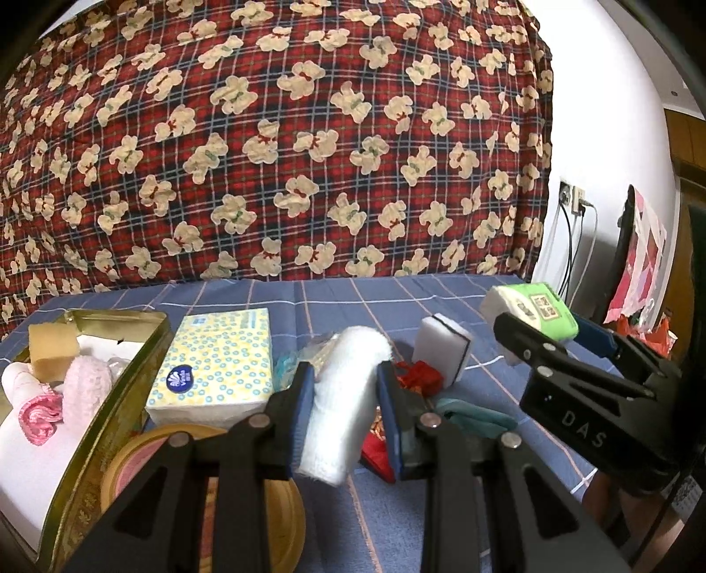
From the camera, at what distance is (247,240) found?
0.44 metres

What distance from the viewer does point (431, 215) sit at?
1.657 feet

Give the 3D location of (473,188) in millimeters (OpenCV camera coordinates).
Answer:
(269, -238, 487)

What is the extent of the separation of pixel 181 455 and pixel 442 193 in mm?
559

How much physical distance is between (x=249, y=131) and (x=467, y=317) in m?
0.45

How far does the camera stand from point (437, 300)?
0.44m

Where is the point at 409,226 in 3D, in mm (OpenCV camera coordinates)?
(127, -148, 508)

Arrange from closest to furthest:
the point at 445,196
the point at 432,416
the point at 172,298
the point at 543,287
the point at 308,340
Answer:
the point at 432,416
the point at 543,287
the point at 308,340
the point at 172,298
the point at 445,196

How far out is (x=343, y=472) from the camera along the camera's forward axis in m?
0.09

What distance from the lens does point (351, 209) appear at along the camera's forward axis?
1.537 feet

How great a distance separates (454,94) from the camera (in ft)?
1.31

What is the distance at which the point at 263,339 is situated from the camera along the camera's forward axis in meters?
0.21

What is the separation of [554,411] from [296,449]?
9.5cm

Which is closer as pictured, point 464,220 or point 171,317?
point 171,317

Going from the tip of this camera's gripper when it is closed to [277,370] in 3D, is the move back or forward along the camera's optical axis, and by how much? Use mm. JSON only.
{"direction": "forward", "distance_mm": 99}

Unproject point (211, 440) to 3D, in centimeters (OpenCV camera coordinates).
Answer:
(-4.3, 4.4, 7.0)

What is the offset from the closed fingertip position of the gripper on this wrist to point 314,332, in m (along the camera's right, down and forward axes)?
(-0.037, 0.003, 0.198)

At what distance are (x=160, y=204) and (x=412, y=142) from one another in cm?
46.6

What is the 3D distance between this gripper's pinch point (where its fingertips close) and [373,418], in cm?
3.0

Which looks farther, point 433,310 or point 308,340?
point 433,310

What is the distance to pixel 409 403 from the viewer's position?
87 mm

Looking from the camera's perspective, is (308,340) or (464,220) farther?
(464,220)

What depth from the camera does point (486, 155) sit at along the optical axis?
453 mm

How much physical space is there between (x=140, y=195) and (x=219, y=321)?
1.051ft

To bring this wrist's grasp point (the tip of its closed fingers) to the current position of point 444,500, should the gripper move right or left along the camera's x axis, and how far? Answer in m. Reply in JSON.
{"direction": "right", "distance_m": 0.022}

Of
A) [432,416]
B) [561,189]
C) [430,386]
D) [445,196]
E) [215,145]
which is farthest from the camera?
[561,189]

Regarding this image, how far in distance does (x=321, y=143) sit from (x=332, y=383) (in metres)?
0.41
